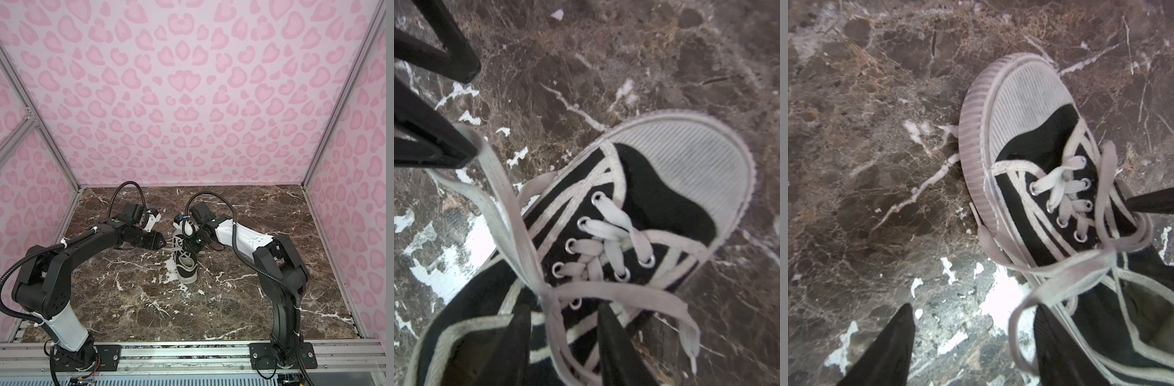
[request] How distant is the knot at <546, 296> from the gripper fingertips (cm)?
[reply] 1
